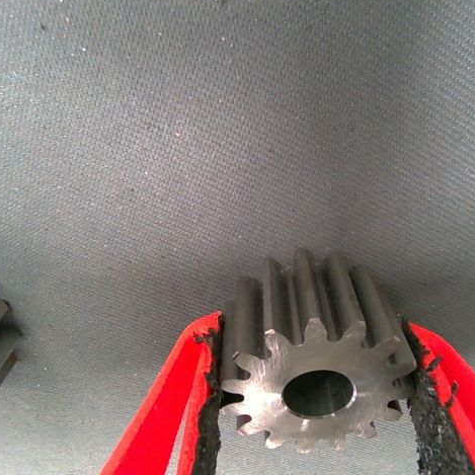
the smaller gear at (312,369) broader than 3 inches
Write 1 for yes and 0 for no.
0
